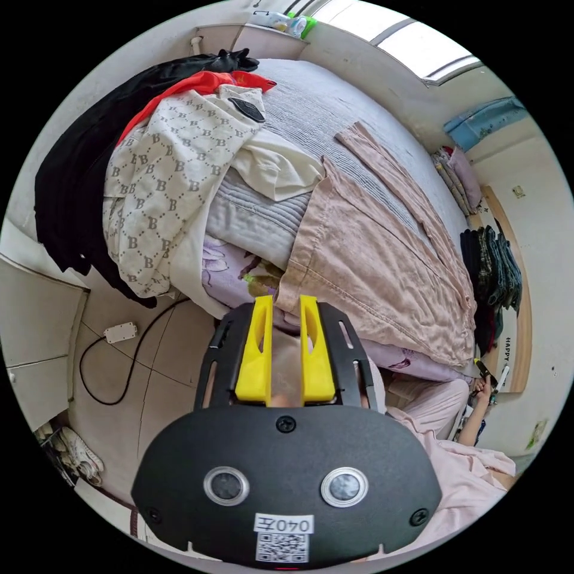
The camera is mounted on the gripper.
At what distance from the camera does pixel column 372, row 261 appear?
Looks like 23.9 centimetres.
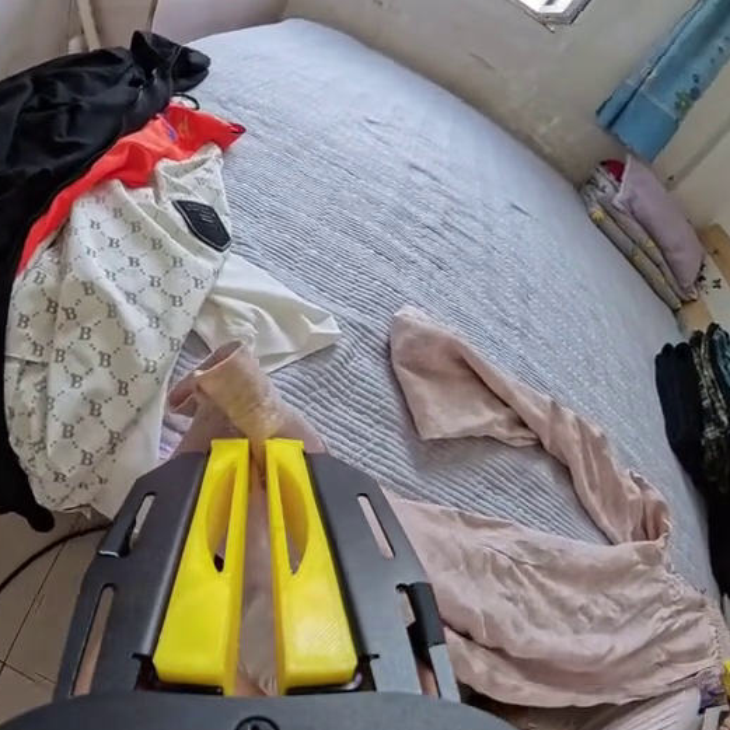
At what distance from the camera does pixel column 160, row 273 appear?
Looks like 31.4 centimetres.
